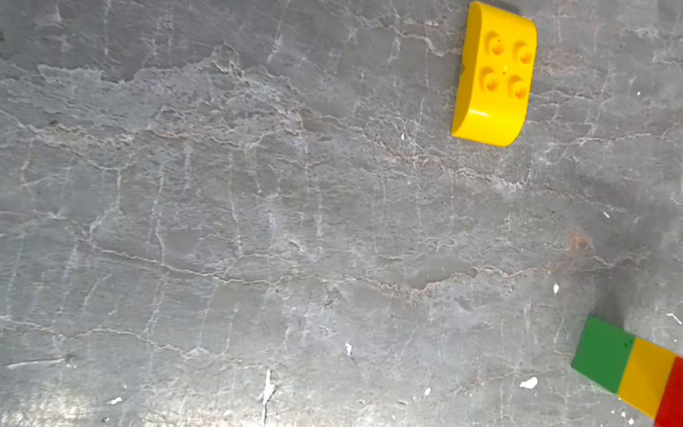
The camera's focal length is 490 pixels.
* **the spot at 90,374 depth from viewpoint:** 224 millimeters
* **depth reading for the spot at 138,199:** 220 millimeters
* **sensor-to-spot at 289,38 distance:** 225 millimeters
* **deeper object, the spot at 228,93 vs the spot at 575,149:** The spot at 575,149
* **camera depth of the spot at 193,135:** 222 millimeters
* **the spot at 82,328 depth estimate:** 222 millimeters
